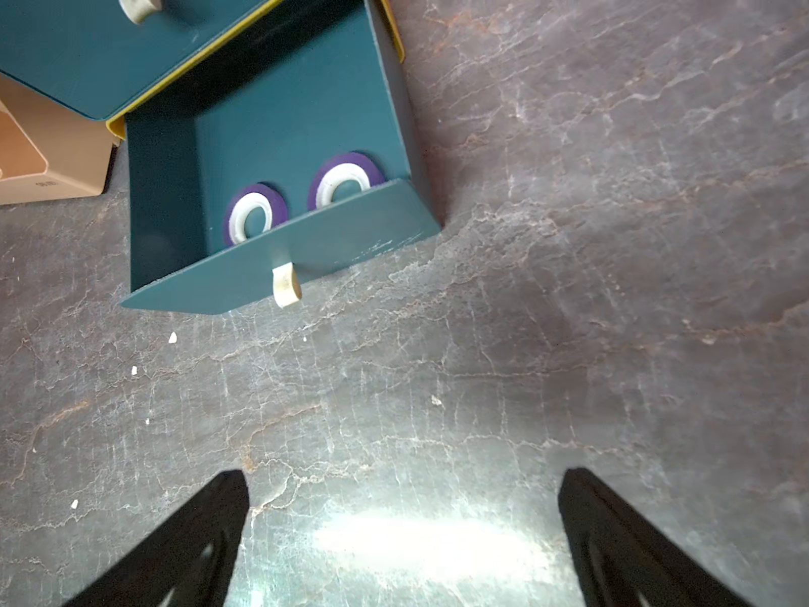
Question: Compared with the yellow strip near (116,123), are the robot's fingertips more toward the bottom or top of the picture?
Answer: Bottom

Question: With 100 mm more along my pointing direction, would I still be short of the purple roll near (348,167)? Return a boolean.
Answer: True

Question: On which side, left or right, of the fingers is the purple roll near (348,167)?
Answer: Left

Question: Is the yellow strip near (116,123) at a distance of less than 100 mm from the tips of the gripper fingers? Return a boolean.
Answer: False

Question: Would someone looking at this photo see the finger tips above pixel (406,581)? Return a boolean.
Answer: True

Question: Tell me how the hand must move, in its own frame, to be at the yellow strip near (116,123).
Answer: Left by 186 mm, then up by 84 mm, then forward by 182 mm

